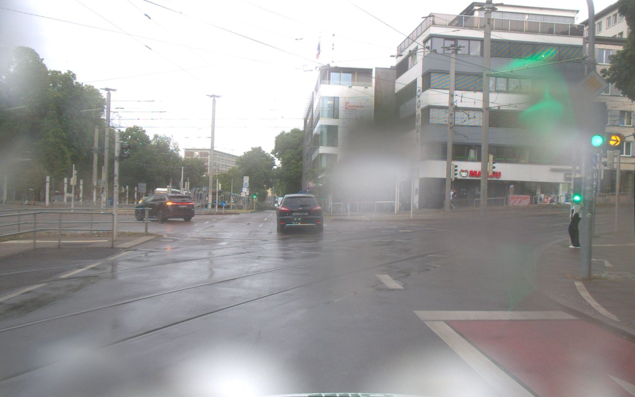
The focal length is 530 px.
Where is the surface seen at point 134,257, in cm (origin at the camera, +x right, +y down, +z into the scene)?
(-459, 144, 1300)

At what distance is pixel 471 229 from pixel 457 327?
15261 mm

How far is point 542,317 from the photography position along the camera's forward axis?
695 centimetres

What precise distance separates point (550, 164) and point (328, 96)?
24.6 m

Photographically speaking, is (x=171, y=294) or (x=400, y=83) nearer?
(x=171, y=294)

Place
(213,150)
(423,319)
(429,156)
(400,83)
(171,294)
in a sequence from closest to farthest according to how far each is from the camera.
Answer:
1. (423,319)
2. (171,294)
3. (429,156)
4. (213,150)
5. (400,83)

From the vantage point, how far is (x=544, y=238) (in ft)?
59.7

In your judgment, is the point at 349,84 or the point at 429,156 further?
the point at 349,84

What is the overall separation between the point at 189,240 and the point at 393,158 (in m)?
40.2

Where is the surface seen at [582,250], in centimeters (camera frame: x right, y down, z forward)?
(692, 141, 1422)

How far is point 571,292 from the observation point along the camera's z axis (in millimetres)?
8370

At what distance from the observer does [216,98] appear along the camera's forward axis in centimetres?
5402

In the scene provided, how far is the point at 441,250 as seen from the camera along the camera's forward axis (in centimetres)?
1465

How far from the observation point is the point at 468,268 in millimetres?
11492

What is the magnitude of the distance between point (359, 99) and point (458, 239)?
1783 inches

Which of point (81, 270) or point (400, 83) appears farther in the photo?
point (400, 83)

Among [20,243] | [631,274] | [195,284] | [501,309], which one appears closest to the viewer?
[501,309]

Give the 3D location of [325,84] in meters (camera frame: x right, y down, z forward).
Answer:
(0.31, -12.07, 60.79)

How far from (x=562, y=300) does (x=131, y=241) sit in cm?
1229

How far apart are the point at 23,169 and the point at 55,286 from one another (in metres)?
81.7

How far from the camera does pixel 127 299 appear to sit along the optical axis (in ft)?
25.0

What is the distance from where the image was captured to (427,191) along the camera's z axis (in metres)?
58.7

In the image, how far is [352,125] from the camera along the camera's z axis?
61.0 meters
